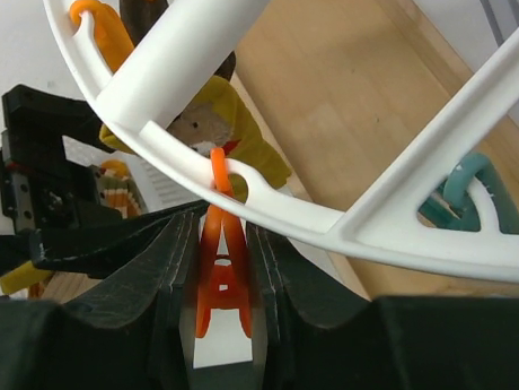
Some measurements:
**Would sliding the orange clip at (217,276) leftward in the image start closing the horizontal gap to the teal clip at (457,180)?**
No

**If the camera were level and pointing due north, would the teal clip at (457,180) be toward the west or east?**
East

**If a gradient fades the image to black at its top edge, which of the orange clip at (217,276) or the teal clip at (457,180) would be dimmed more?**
The teal clip

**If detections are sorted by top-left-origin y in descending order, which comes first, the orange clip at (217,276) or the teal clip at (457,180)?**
The orange clip

